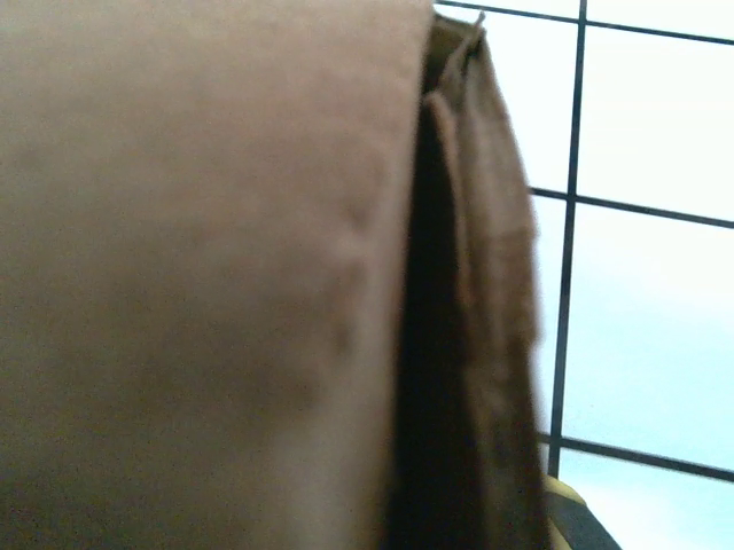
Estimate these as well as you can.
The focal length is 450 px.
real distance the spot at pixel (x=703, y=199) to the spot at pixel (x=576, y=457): 12.4cm.
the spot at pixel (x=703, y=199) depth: 19.2cm.
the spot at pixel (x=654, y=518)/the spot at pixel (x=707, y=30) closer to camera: The spot at pixel (x=654, y=518).
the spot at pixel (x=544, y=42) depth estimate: 21.9cm.
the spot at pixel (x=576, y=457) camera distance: 16.0cm.
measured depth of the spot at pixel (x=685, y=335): 17.4cm.
